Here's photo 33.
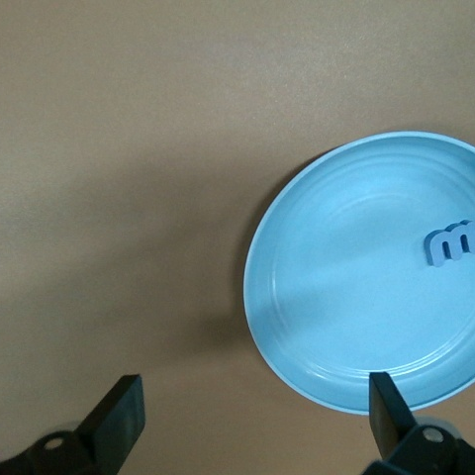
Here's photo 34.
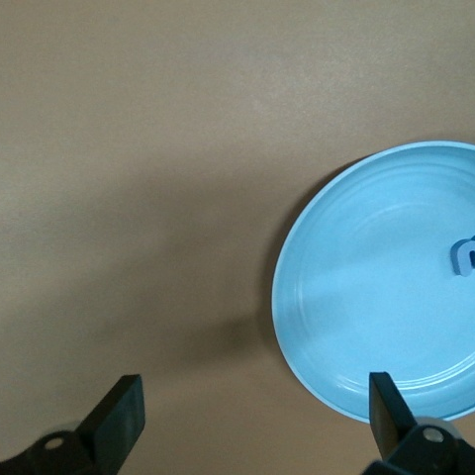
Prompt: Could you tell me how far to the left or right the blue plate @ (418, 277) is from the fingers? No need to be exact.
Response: Right by 11 centimeters

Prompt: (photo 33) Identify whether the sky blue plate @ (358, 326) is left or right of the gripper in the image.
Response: Right

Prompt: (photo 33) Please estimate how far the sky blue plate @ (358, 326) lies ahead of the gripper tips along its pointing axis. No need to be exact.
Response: 11 centimeters

